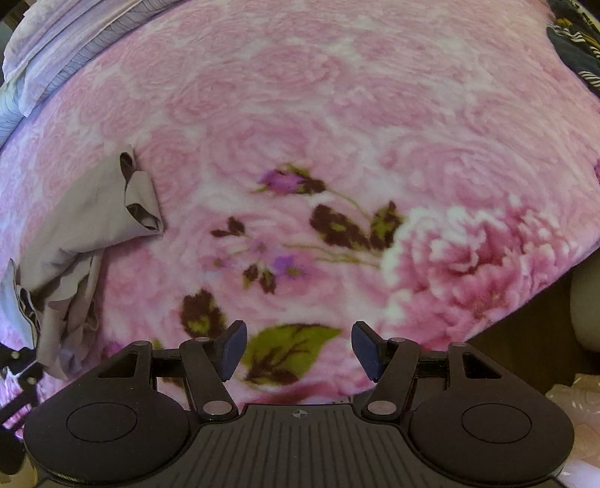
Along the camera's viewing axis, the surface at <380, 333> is 203mm out.
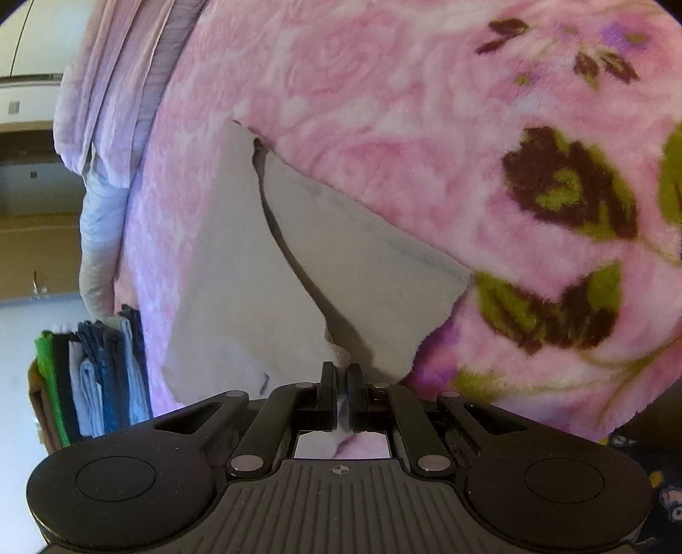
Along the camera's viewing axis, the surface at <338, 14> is 191mm out.
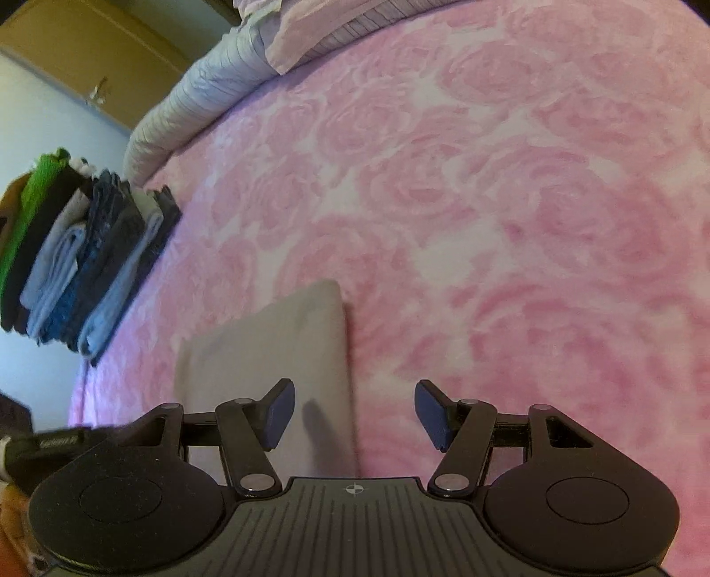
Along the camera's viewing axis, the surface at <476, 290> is 191mm out.
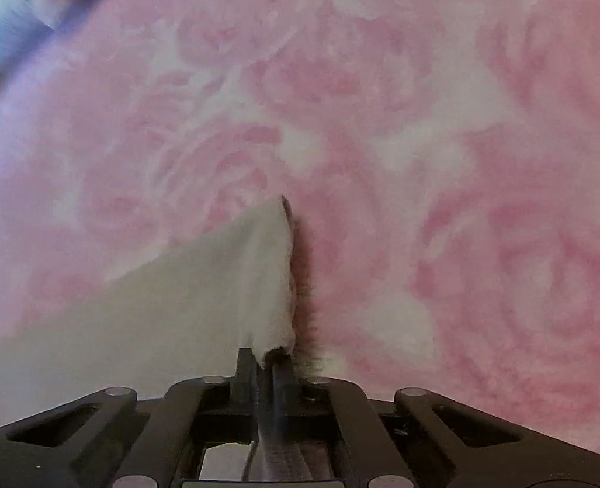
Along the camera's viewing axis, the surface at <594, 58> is 148mm out.
